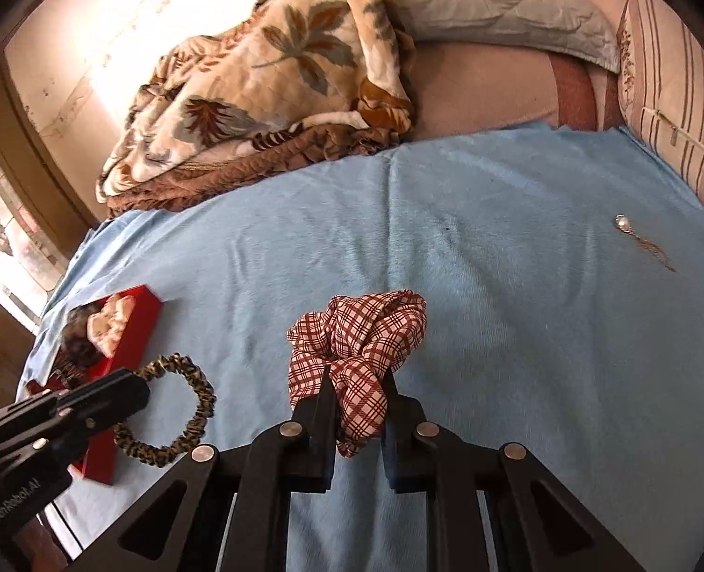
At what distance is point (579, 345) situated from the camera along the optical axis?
0.465 feet

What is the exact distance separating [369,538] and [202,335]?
0.22 meters

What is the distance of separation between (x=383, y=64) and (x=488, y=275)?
0.29 metres

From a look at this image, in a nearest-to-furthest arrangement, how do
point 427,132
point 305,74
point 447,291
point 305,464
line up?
point 305,464 < point 447,291 < point 305,74 < point 427,132

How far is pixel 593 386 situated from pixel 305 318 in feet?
0.59

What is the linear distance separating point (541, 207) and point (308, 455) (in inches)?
10.86

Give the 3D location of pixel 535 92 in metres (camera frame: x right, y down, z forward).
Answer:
(0.282, -0.306, 0.303)

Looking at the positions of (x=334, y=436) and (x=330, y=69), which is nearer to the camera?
(x=334, y=436)

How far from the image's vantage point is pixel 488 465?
0.210 feet

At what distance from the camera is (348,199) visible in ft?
1.02

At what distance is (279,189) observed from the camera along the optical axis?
0.39 m

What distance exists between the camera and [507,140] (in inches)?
12.52

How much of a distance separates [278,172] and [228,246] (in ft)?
0.56

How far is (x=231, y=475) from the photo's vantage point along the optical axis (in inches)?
2.38

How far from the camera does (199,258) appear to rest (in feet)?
1.09

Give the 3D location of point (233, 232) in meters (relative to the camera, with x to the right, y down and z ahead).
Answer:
(-0.151, -0.069, 0.343)

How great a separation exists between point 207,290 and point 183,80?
0.44 m

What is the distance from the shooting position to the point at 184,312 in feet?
0.90

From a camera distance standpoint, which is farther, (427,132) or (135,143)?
(135,143)

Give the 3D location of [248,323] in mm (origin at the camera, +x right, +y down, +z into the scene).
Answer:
(-90, 32, 238)

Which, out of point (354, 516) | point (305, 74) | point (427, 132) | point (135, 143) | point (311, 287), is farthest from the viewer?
point (135, 143)

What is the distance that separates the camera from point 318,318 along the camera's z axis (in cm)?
13.9

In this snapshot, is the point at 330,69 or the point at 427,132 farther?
the point at 427,132
